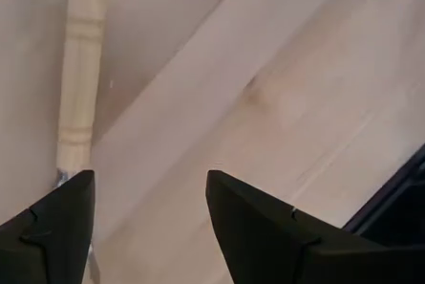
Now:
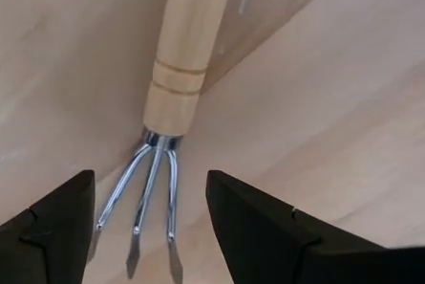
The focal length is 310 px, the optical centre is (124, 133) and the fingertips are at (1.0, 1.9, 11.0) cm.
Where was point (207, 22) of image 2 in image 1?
[88, 98]
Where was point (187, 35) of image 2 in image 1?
[76, 108]
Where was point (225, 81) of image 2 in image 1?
[109, 135]
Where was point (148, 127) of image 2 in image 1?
[60, 169]
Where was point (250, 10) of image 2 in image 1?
[117, 84]
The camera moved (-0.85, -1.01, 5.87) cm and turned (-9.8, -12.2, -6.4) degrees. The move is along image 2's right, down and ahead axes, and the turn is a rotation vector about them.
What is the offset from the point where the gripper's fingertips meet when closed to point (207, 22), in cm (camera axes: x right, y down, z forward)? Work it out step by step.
Same point in image 1: (88, 98)
Lens distortion: small
With the camera's turn undone = (88, 98) rotated by (9.8, 12.2, 6.4) degrees = (162, 42)
Disparity in x = 162 - 207 = -45 px
Pixels from centre = 162 - 124 = 38 px
Depth = (focal length × move right - pixels from centre × move ahead) / disparity = (310 × (-0.85) - 38 × 5.87) / (-45) = (-263.5 - 223.06) / (-45) = -486.56 / (-45) = 10.8 cm
Right of the camera = (x - centre x) × depth / focal length = (207 - 124) × 10.8 / 310 = 2.9 cm
Down from the camera = (y - centre y) × depth / focal length = (22 - 133) × 10.8 / 310 = -3.9 cm
From the fingertips = (right, down, depth) - fingertips = (2.9, -3.9, 10.8) - (1.0, 1.9, 11.0) = (1.9, -5.8, -0.2) cm
Between the fingers? no
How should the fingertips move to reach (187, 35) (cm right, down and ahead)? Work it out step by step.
Same point in image 1: (76, 108)
Lens distortion: small
With the camera's turn undone = (76, 108) rotated by (9.8, 12.2, 6.4) degrees = (148, 52)
Disparity in x = 148 - 187 = -39 px
Pixels from centre = 148 - 124 = 24 px
Depth = (focal length × move right - pixels from centre × move ahead) / disparity = (310 × (-0.85) - 24 × 5.87) / (-39) = (-263.5 - 140.88) / (-39) = -404.38 / (-39) = 10.4 cm
Right of the camera = (x - centre x) × depth / focal length = (187 - 124) × 10.4 / 310 = 2.1 cm
Down from the camera = (y - centre y) × depth / focal length = (35 - 133) × 10.4 / 310 = -3.3 cm
From the fingertips = (right, down, depth) - fingertips = (2.1, -3.3, 10.4) - (1.0, 1.9, 11.0) = (1.1, -5.2, -0.6) cm
Between the fingers? no
